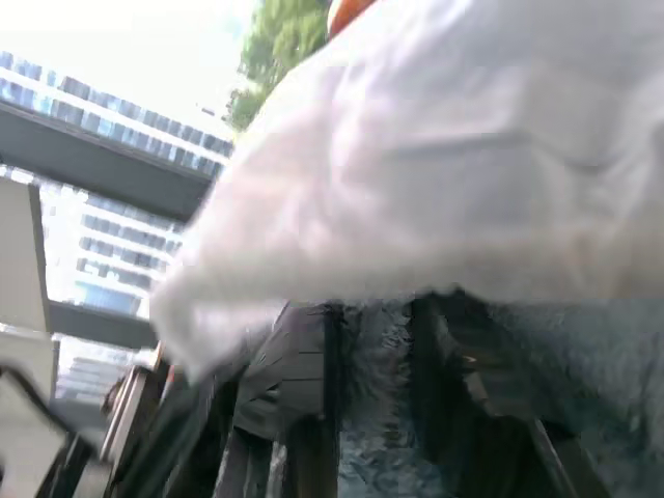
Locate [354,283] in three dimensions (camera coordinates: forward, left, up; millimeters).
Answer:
(74, -6, -6)

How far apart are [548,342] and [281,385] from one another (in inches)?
1.85

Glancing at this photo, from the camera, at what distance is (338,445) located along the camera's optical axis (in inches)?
2.38

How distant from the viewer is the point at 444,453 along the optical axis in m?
0.066

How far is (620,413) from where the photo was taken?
0.067 metres

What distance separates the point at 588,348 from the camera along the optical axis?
7.0cm

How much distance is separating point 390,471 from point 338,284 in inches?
1.44

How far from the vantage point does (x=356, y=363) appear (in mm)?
77

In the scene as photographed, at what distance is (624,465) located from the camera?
0.066 m

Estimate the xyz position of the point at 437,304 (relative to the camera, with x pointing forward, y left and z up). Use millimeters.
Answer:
(68, -19, -9)

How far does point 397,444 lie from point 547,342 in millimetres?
33

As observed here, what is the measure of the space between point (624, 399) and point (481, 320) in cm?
2.8

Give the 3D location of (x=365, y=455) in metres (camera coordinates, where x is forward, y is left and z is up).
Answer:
(0.078, -0.009, -0.039)

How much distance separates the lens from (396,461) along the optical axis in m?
0.076

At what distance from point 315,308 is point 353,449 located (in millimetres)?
29

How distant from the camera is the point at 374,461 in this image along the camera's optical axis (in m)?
0.078

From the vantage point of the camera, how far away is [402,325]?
75 millimetres
